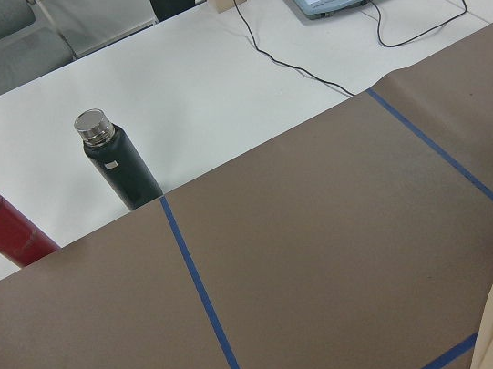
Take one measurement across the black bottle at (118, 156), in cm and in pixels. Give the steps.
Physical size ≈ 6.5 cm
Opposite edges: (98, 170), (133, 146)
Size in the image = √((133 − 98)² + (170 − 146)²) = 42 px
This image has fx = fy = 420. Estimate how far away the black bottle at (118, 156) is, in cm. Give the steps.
Depth = focal length × physical size ÷ size in the image = 420 × 6.5 ÷ 42 = 65.0 cm
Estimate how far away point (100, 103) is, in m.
1.049
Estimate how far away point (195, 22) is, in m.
1.197
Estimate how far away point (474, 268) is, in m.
0.517
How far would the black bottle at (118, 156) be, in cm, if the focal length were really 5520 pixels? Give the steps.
Depth = focal length × physical size ÷ size in the image = 5520 × 6.5 ÷ 42 = 854.3 cm
